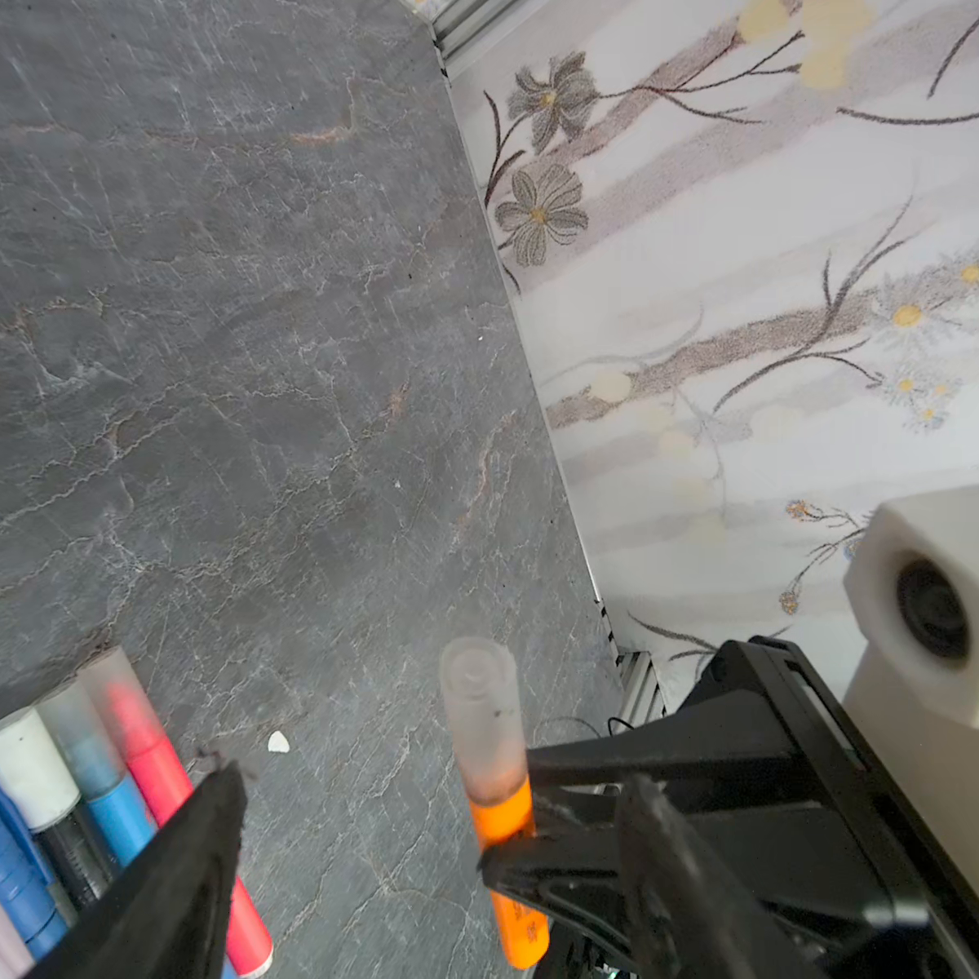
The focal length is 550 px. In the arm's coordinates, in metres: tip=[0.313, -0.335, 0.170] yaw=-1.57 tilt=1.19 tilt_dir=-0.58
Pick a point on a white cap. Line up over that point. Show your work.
White cap: at (17, 749)
Where the gripper would land: (57, 773)
Gap right in the picture ≈ -0.013 m
Gap up in the picture ≈ 0.007 m
Picture right, in the arm's axes = (cos(yaw), sin(yaw)) = (cos(-1.57), sin(-1.57)) = (0.001, -1.000)
Picture up, in the arm's axes = (-sin(yaw), cos(yaw)) = (1.000, 0.001)
Move = gap right × picture right + gap up × picture up = -0.013 × (0.001, -1.000) + 0.007 × (1.000, 0.001) = (0.007, 0.013) m
Goal = tip + move = (0.313, -0.335) + (0.007, 0.013) = (0.320, -0.322) m
Length of the move = √(0.007² + 0.013²) = 0.015 m
Lined up already (within 0.02 m)? 0.015 < 0.02, so yes
